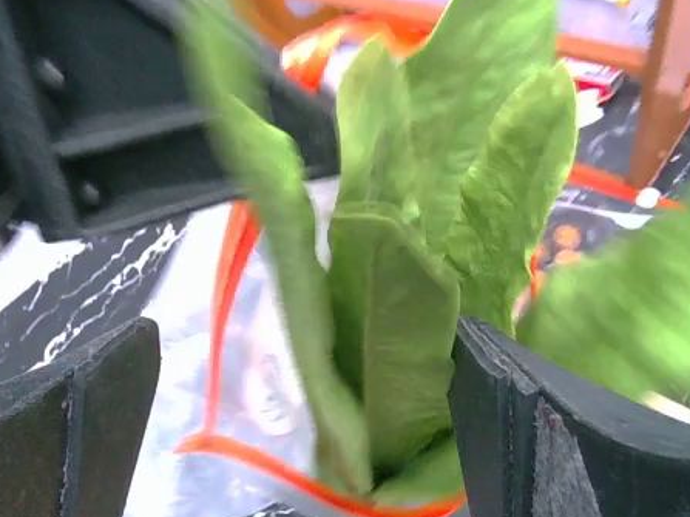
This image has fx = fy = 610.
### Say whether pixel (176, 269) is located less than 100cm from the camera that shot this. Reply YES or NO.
YES

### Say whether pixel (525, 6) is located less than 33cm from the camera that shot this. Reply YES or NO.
YES

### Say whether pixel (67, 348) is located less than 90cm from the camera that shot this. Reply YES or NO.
YES

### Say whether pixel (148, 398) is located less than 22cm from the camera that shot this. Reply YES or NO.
YES

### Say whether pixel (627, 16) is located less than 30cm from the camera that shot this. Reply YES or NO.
NO

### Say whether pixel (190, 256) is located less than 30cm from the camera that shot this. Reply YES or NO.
NO

